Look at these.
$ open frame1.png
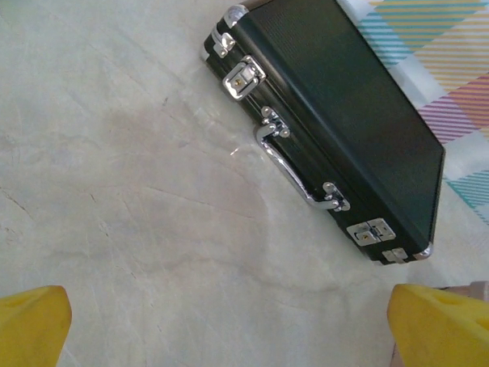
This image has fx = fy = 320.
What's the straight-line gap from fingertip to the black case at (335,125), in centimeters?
~23.2 centimeters
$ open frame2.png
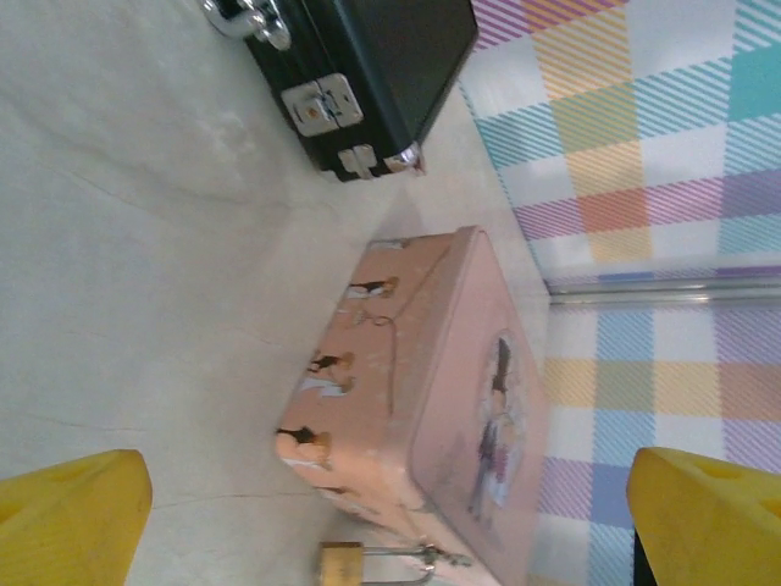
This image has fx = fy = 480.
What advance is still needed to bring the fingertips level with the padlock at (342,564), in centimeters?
~11.7 centimeters
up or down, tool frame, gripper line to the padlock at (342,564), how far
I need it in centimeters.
down: 19.8 centimeters
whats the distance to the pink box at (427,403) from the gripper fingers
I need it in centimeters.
~15.1 centimeters
